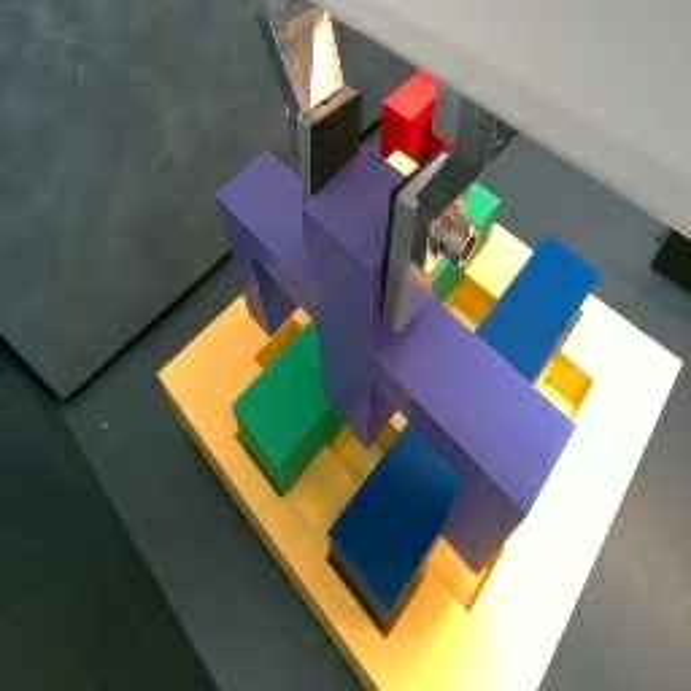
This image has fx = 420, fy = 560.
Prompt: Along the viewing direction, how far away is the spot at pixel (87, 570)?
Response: Approximately 213 mm.

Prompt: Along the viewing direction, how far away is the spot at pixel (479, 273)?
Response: Approximately 292 mm.

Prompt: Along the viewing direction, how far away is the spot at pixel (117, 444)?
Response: Approximately 297 mm.

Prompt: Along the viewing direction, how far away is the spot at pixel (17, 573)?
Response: Approximately 173 mm.

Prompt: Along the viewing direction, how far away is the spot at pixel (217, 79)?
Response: Approximately 354 mm.

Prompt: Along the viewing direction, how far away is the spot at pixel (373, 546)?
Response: Approximately 188 mm.

